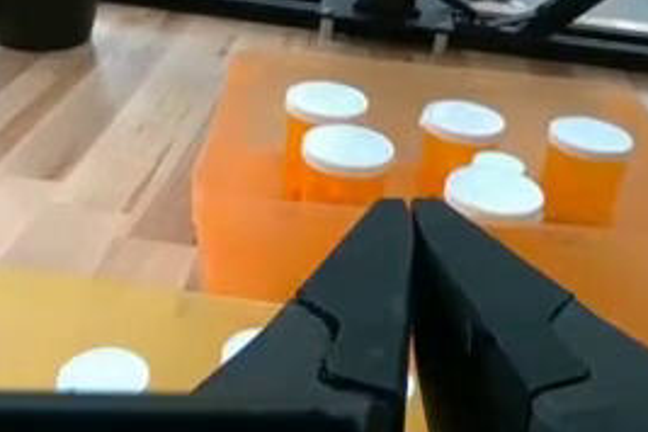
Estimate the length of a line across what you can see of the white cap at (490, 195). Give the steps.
Real span ~ 4.6 cm
Opposite edges: (445, 195), (542, 195)
Span in pixels = 542 - 445 = 97 px
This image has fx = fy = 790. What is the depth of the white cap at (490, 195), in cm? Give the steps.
Depth = focal length * real span / span in pixels = 790 * 4.6 / 97 = 37.5 cm
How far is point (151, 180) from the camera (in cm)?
47.5
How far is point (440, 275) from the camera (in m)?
0.08
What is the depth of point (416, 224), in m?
0.10
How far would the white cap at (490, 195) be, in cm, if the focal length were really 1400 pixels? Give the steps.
Depth = focal length * real span / span in pixels = 1400 * 4.6 / 97 = 66.4 cm
